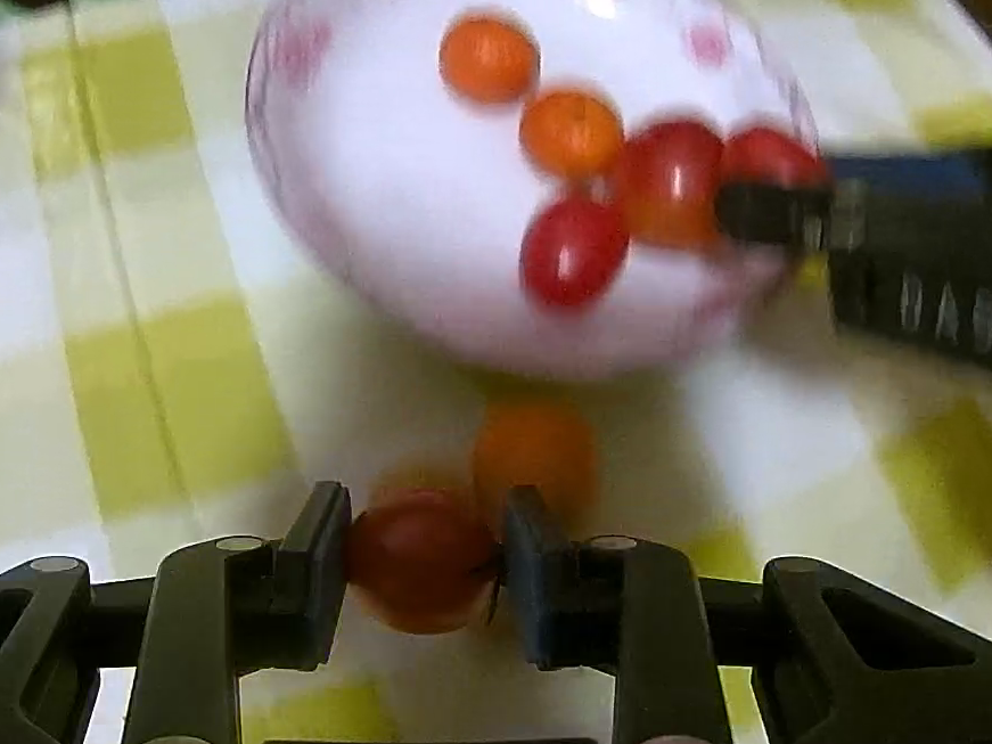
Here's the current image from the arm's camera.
**Question:** Is the breadth of the red tomato near (576, 246) smaller than 0.042 meters?
A: Yes B: No
**Answer:** A

**Question:** What does the orange near (488, 56) measure across?
A: 0.05 meters B: 0.03 meters
**Answer:** B

**Question:** the depth at the red tomato near (576, 246)?
A: 0.23 meters B: 0.66 meters C: 0.32 meters D: 0.46 meters
**Answer:** A

**Question:** If you stretched a string from the orange near (488, 56) straight to the red tomato near (576, 246), how long would it be?
A: 0.04 meters B: 0.07 meters
**Answer:** B

**Question:** distance from camera to the orange near (488, 56)?
A: 0.26 meters B: 0.54 meters C: 1.15 meters D: 0.12 meters
**Answer:** A

